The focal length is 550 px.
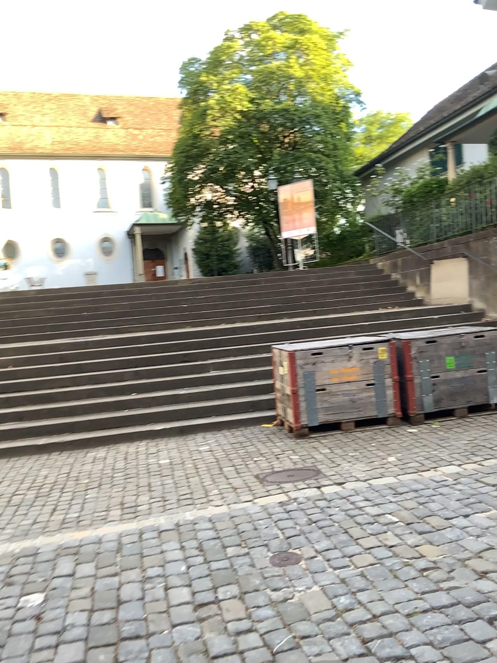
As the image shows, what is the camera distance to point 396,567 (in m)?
2.87

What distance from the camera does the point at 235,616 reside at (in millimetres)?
2564

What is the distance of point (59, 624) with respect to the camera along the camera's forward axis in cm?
262

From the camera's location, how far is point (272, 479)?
4.59m

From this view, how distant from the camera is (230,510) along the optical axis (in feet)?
13.1

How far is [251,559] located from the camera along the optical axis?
3145 millimetres

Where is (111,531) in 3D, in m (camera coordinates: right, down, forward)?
(-0.94, 1.43, 3.81)

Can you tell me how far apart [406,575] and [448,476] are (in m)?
1.61

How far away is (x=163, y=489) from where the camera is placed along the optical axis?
4.58 metres

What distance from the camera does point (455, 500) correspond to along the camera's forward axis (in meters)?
3.73

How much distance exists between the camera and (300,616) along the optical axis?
98.7 inches

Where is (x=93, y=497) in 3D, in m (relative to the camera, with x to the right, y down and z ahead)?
(-1.27, 1.43, 4.54)

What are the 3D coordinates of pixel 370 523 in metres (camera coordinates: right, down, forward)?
(0.78, 1.26, 3.49)

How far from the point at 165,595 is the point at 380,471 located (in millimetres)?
2281
